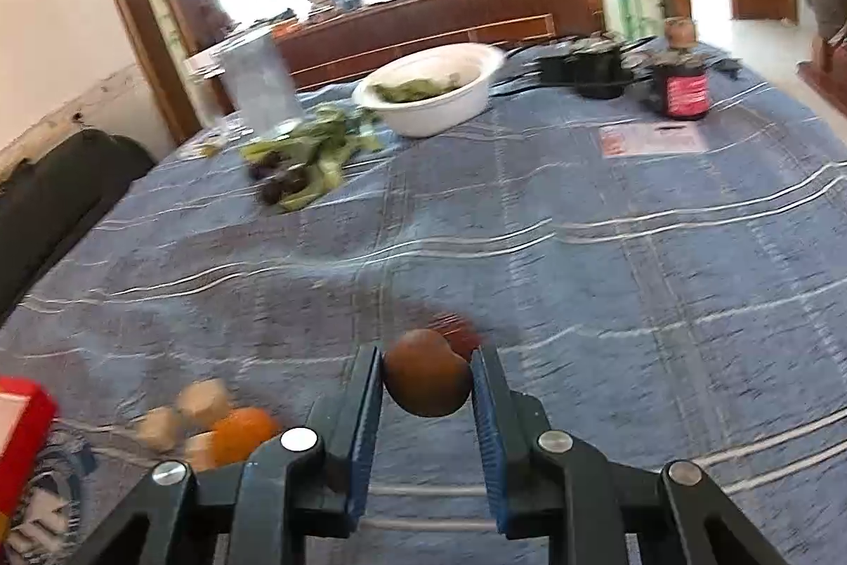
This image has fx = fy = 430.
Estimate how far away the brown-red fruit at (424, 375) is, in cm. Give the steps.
Physical span ≈ 2.5 cm
Edge pixels: (396, 343), (456, 410)
Apparent span = √((456 - 396)² + (410 - 343)²) = 90 px
Distance = focal length × physical span / apparent span = 430 × 2.5 / 90 = 11.9 cm
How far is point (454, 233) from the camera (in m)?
0.27
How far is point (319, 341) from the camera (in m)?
0.23
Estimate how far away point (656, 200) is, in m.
0.25
